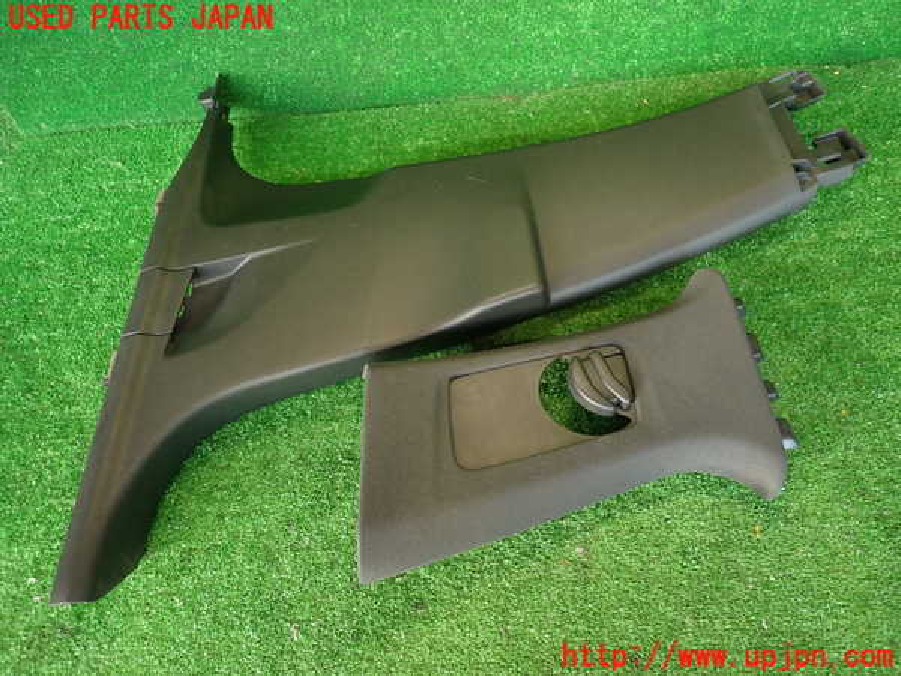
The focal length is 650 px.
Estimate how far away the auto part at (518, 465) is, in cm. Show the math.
Endpoints: (359, 524), (789, 433)
Real size: about 37.7 cm
Apparent size = sqrt((789 - 359)^2 + (524 - 433)^2) = 440 px
Depth = focal length * real size / apparent size = 650 * 37.7 / 440 = 55.7 cm
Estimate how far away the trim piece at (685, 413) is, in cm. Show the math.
Endpoints: (359, 473), (768, 386)
Real size: about 35.8 cm
Apparent size = sqrt((768 - 359)^2 + (473 - 386)^2) = 418 px
Depth = focal length * real size / apparent size = 650 * 35.8 / 418 = 55.7 cm
